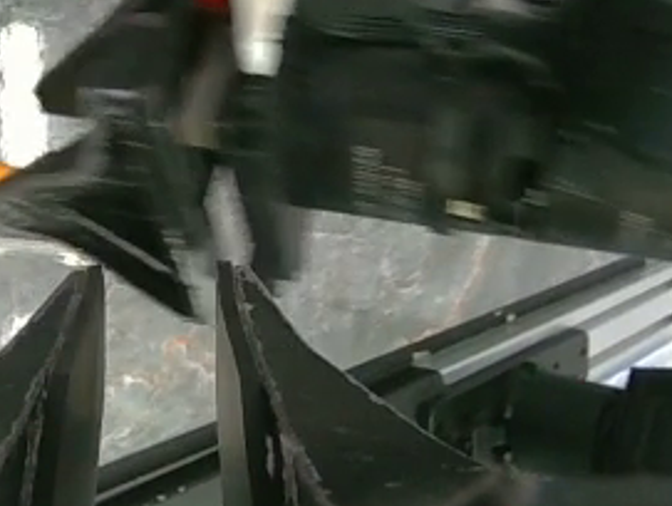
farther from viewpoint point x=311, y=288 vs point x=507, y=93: point x=311, y=288
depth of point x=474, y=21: 0.218 m
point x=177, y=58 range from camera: 0.195 m
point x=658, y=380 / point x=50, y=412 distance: 0.513 m
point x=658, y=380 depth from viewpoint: 0.565 m
